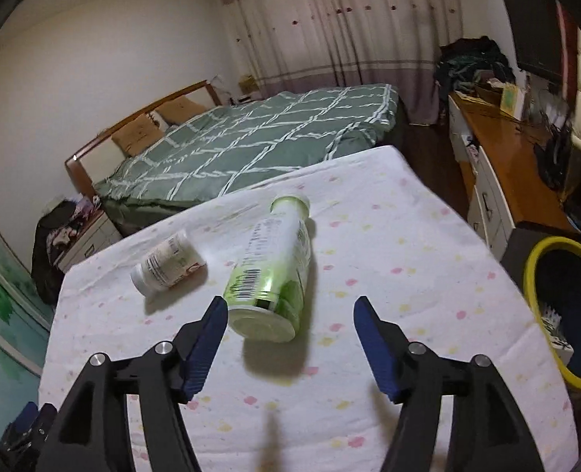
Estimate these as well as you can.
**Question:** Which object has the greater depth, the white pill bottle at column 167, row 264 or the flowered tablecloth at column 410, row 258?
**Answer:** The white pill bottle

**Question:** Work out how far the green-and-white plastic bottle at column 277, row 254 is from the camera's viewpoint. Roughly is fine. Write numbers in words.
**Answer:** Seventeen centimetres

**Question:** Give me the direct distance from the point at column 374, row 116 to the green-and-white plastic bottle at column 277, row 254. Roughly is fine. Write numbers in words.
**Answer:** One hundred nine centimetres

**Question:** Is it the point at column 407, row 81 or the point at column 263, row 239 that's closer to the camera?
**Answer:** The point at column 263, row 239

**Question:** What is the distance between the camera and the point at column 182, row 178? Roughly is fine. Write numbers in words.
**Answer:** One hundred three centimetres

